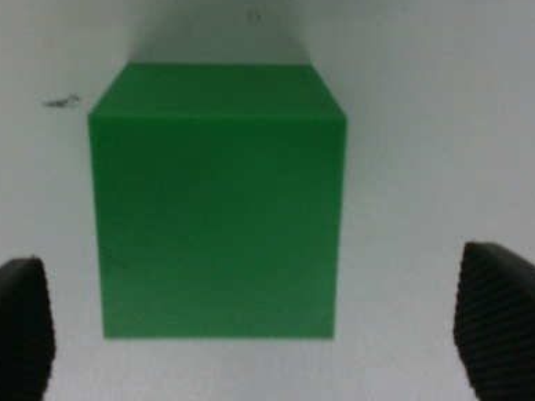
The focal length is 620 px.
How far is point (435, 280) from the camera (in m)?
0.181
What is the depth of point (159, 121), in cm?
11.3
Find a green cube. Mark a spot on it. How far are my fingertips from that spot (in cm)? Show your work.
Where the fingertips would meet: at (262, 324), depth: about 11.9 cm
Green cube: at (219, 137), depth: about 11.3 cm
Forward = object depth - fingertip depth = 11.3 - 11.9 = -0.6 cm
Right of the fingertips: about -0.8 cm
Down from the fingertips: about -3.6 cm
Distance = sqrt(forward^2 + right^2 + down^2) = sqrt((-0.6)^2 + (-0.8)^2 + (-3.6)^2) = 3.7 cm
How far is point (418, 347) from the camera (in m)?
0.189
